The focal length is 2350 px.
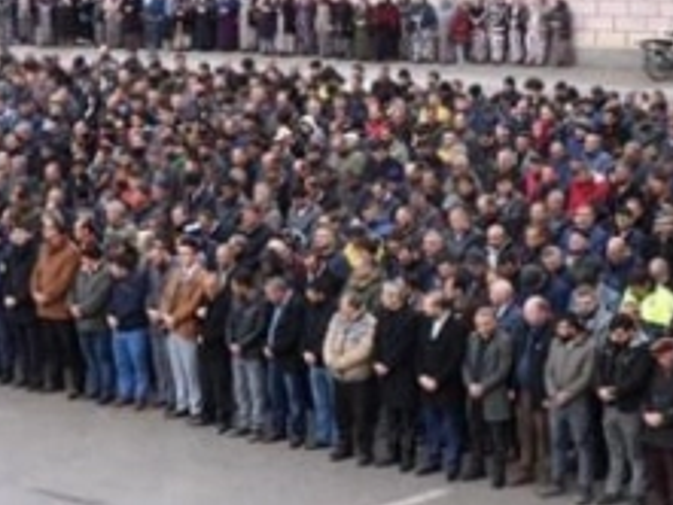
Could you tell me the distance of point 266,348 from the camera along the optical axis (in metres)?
17.4

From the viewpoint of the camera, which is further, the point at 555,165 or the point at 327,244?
the point at 555,165

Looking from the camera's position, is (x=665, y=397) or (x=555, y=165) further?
(x=555, y=165)

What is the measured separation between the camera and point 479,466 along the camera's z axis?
16.6 meters

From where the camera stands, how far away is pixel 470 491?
644 inches

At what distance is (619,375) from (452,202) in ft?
14.6

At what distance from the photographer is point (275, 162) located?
22.1m

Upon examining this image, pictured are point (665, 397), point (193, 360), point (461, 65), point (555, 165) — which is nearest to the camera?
point (665, 397)

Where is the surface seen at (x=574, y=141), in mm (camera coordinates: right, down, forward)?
(2343, -1100, 23249)

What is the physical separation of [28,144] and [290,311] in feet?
24.5

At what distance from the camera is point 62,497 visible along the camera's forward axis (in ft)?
53.5

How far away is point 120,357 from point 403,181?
423 cm

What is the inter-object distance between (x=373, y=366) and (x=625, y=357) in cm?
204

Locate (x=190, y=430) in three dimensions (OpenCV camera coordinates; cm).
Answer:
(-112, 136, 1803)

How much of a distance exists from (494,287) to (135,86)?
11.9 meters

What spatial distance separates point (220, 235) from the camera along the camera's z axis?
63.5ft

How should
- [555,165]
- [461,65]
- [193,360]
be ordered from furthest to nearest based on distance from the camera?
[461,65] > [555,165] > [193,360]

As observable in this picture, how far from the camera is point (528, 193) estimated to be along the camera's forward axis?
21188 millimetres

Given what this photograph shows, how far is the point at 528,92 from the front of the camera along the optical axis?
26353 millimetres

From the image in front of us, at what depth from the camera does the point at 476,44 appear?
1523 inches

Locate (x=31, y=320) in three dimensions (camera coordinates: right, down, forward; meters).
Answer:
(-2.48, 0.56, 19.10)

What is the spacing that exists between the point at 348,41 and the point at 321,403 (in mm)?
22292
